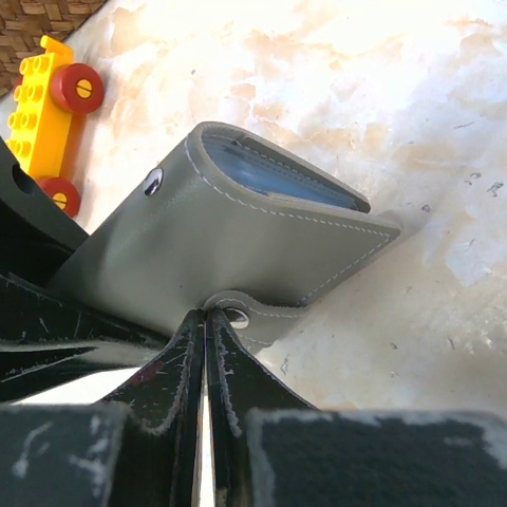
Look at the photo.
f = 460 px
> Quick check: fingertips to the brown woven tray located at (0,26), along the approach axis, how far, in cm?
~20.9 centimetres.
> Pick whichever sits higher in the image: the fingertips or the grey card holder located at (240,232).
The grey card holder located at (240,232).
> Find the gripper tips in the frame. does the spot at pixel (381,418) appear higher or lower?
Lower.
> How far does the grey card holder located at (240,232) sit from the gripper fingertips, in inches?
~1.9 inches.
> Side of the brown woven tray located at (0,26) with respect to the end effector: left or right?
Left.
